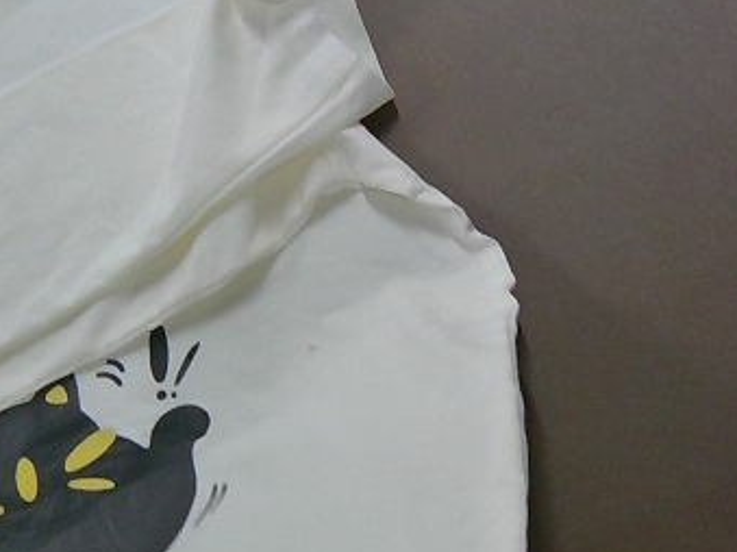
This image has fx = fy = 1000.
From where the picture was taken, pixel (190, 18) is about 51.8 centimetres away.
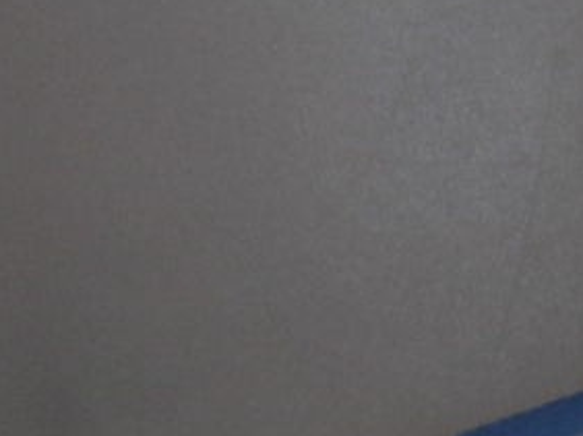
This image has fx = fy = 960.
From where the picture was taken, pixel (191, 412) is about 22.6 centimetres away.
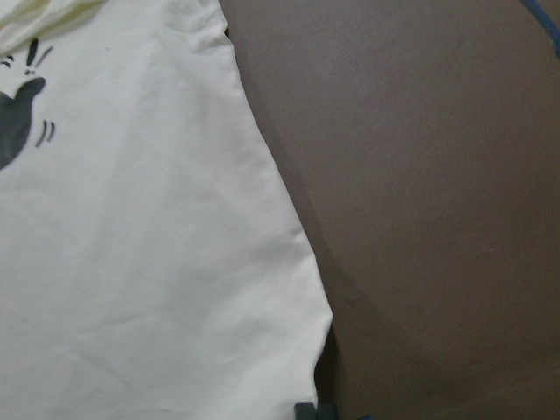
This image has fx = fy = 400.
From where the picture was taken, pixel (254, 216) is about 25.2 centimetres away.
